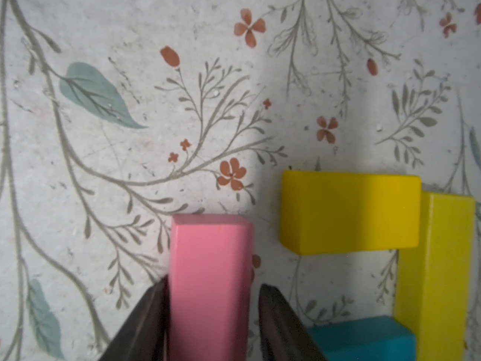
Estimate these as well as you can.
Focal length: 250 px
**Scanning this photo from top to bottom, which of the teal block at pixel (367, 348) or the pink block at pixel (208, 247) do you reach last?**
The teal block

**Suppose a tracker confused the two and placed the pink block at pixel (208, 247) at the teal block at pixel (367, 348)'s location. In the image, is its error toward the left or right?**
Right

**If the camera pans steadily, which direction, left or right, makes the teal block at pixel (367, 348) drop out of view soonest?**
Left

